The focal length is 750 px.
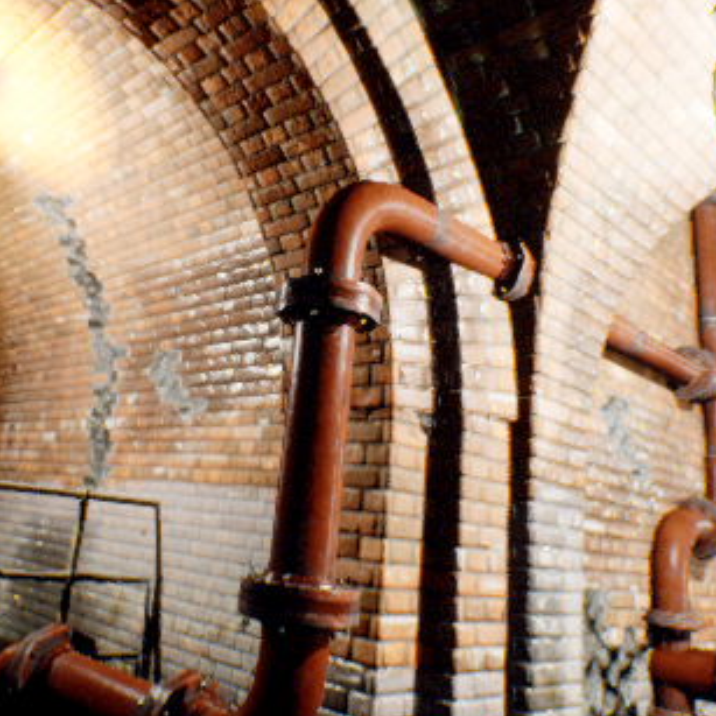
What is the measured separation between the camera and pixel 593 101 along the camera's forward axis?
3.29 metres

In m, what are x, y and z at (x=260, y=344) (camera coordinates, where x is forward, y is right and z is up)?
(4.79, -0.65, 0.11)

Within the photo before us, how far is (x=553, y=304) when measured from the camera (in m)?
3.59

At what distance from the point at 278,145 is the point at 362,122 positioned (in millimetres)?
407

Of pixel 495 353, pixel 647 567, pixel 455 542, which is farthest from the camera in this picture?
pixel 647 567

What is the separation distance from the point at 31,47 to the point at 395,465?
345cm

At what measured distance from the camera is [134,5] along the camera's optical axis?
2.96 metres

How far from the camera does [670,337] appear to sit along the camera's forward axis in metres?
5.47

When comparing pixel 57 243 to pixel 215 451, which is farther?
pixel 57 243

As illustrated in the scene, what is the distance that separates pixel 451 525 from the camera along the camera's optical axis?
3244 millimetres

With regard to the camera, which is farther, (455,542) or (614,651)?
(614,651)

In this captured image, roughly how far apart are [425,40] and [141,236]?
285 cm

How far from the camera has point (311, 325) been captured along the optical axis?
8.60ft

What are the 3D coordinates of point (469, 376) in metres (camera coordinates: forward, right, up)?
(3.35, 0.47, -0.06)

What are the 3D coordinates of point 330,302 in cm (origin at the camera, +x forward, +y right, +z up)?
(254, -11, 20)

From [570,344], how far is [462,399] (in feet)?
2.51

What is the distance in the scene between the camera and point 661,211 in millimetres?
4011

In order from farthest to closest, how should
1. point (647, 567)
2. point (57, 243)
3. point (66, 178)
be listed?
point (57, 243) > point (66, 178) > point (647, 567)

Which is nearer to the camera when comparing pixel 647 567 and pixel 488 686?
pixel 488 686

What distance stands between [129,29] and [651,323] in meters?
3.87

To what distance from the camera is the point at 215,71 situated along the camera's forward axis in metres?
3.16

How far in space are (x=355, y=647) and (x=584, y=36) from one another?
2.65m

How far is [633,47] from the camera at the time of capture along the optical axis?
3.23 meters
